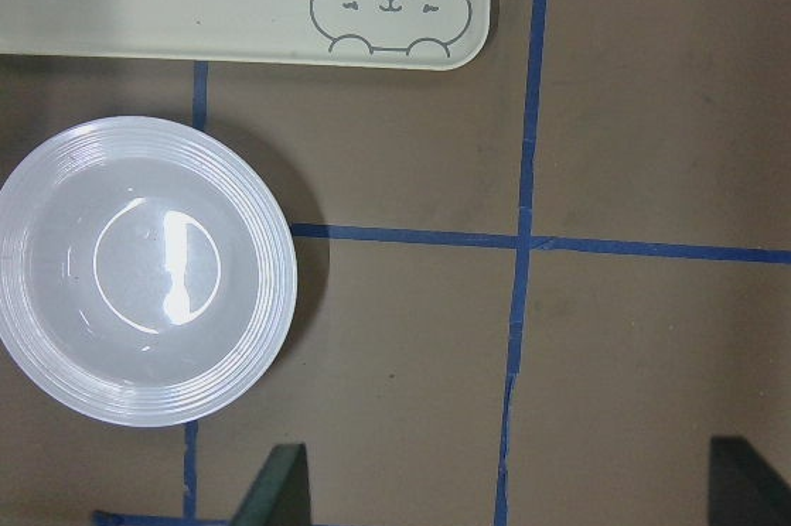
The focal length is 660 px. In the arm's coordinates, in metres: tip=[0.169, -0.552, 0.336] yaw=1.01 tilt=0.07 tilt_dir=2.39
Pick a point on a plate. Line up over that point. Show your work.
Plate: pixel (149, 253)
Going straight down, the gripper lands at: (467, 276)
Gap right in the picture ≈ -0.235 m
Gap up in the picture ≈ 0.022 m
Picture right, in the arm's axes = (cos(yaw), sin(yaw)) = (cos(1.01), sin(1.01)) = (0.532, 0.847)
Picture up, in the arm's axes = (-sin(yaw), cos(yaw)) = (-0.847, 0.532)
Move = gap right × picture right + gap up × picture up = -0.235 × (0.532, 0.847) + 0.022 × (-0.847, 0.532) = (-0.144, -0.187) m
Goal = tip + move = (0.169, -0.552) + (-0.144, -0.187) = (0.025, -0.739) m
Distance to move = √((-0.144)² + (-0.187)²) = 0.236 m
Lined up before the move (within 0.02 m)? 0.236 ≥ 0.02, so no
